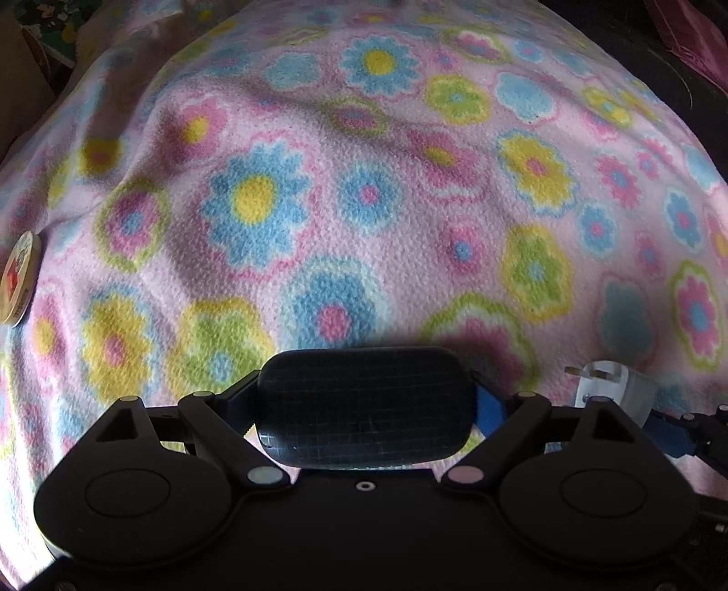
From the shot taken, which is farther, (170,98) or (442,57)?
(442,57)

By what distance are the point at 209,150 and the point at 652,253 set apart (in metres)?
0.293

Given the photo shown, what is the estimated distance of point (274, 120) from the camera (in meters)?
0.173

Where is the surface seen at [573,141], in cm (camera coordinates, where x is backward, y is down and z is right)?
(-19.1, -11.1, 14.8)

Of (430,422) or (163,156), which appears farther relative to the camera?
(163,156)

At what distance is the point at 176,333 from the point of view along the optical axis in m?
0.153

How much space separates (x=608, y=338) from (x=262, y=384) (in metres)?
0.180

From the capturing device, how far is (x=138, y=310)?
15.1 centimetres

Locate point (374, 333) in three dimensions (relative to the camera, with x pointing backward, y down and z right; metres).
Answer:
(-0.158, 0.017, 0.004)

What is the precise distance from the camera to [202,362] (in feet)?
0.499

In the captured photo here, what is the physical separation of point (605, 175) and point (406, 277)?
0.165 meters

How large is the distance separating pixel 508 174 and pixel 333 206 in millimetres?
106

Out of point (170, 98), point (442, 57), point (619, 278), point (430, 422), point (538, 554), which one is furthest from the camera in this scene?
point (442, 57)

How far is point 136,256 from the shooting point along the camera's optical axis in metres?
0.150

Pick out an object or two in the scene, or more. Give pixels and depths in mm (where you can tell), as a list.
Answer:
- black case (366, 409): 110 mm
- round badge (20, 277)
- blanket (364, 204): 165 mm

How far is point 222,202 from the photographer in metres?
0.165

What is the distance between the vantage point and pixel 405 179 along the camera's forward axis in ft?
0.555

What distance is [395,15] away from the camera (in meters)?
0.276
